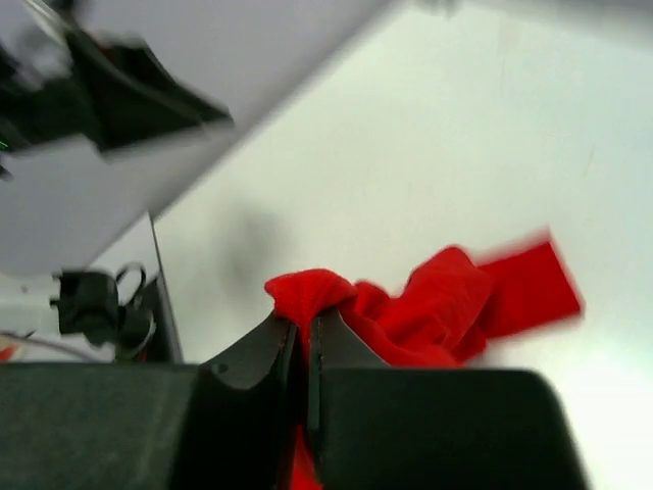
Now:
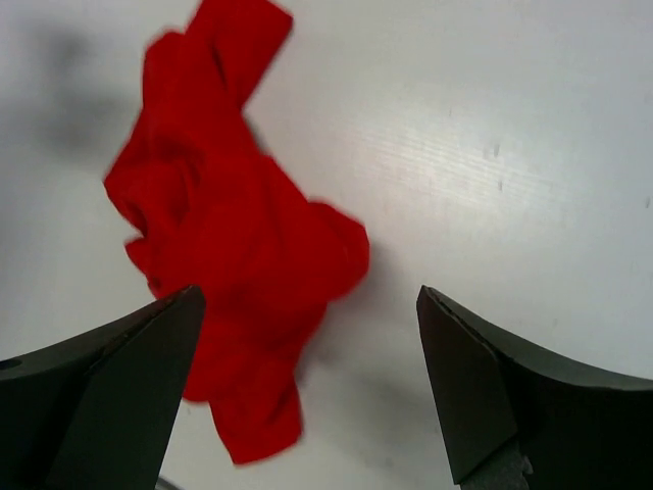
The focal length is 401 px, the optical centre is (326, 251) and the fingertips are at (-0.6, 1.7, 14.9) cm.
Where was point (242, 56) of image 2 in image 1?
[517, 306]
